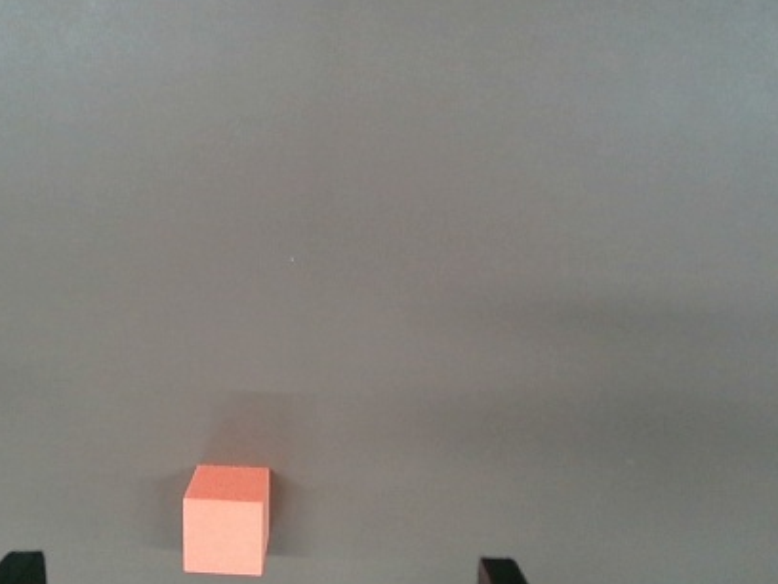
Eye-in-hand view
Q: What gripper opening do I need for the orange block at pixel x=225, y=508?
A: 2.5 in
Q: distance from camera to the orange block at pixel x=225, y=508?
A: 22.0 in
